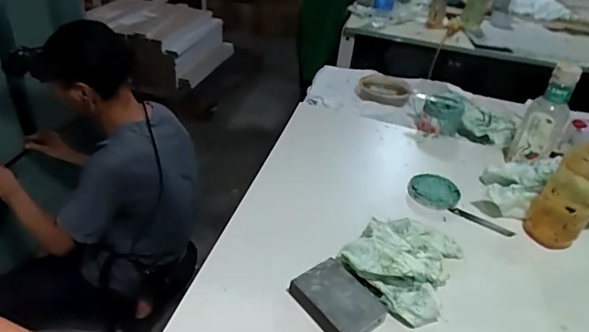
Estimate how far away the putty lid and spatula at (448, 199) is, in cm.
72.4
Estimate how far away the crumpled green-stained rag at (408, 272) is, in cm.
57.9
